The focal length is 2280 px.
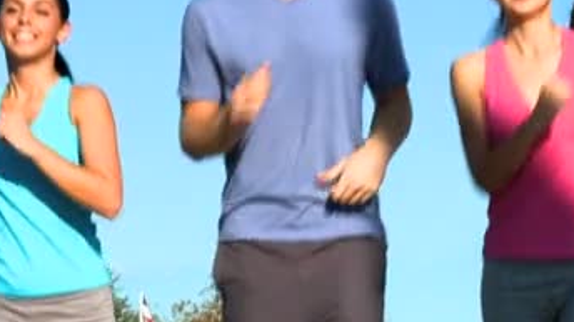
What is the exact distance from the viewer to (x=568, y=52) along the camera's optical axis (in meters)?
9.19

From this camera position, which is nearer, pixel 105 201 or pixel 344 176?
pixel 344 176

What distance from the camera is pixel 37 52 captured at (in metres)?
9.70

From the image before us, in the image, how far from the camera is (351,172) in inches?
301

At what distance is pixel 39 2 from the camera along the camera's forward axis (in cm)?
969

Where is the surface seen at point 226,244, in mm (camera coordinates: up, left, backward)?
(-285, 208, -7805)

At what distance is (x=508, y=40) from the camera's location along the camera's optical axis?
9292 mm

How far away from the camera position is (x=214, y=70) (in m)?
7.98

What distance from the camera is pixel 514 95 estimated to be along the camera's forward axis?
910cm

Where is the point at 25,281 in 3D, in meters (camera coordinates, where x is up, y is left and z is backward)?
(-0.49, 1.07, -9.38)

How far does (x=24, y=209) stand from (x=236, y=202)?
6.17 feet

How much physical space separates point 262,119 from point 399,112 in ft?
1.75

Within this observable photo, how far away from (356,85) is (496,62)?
1472 millimetres

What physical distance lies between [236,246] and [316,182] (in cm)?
35

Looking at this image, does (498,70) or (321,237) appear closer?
(321,237)

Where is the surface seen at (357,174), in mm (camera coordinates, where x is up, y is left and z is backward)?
(-45, -238, -7657)

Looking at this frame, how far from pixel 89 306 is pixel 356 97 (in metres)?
2.09

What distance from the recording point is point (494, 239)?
29.6ft

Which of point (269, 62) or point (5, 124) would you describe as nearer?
point (269, 62)

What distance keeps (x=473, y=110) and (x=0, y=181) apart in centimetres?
200

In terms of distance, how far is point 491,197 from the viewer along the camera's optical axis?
906 cm
